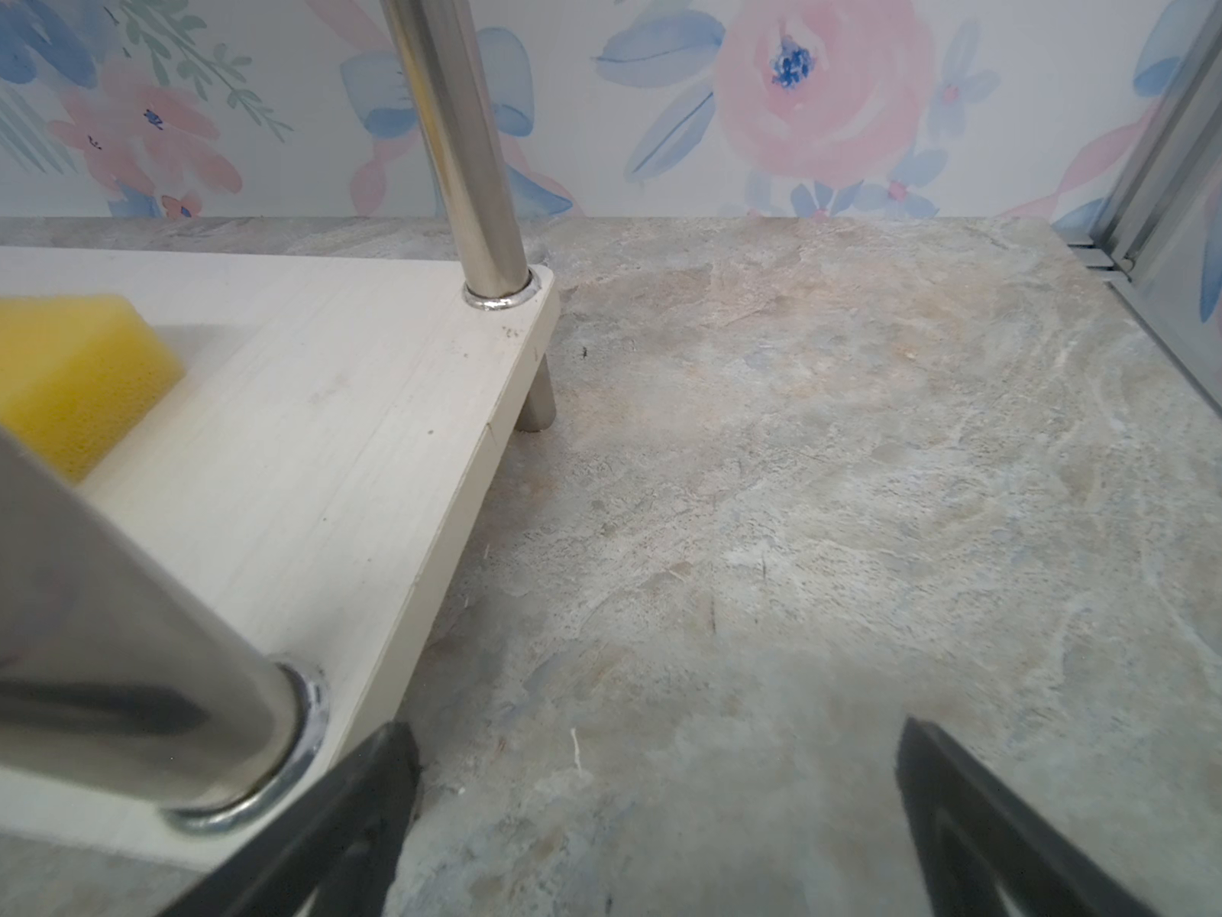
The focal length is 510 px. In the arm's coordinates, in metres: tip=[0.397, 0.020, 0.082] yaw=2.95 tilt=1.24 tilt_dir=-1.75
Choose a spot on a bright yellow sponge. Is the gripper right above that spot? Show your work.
Bright yellow sponge: pixel (72, 367)
Where the gripper would land: (659, 836)
Error right in the picture ≈ -0.164 m
Error up in the picture ≈ 0.090 m
Picture right, in the arm's axes = (cos(yaw), sin(yaw)) = (cos(2.95), sin(2.95)) = (-0.982, 0.190)
Picture up, in the arm's axes = (-sin(yaw), cos(yaw)) = (-0.190, -0.982)
Move = error right * picture right + error up * picture up = -0.164 * (-0.982, 0.190) + 0.090 * (-0.190, -0.982) = (0.144, -0.120) m
Target = tip + move = (0.397, 0.020) + (0.144, -0.120) = (0.541, -0.100) m
Distance to move = sqrt(0.144^2 + (-0.120)^2) = 0.187 m
Lined up (within 0.02 m)? 0.187 >= 0.02, so no
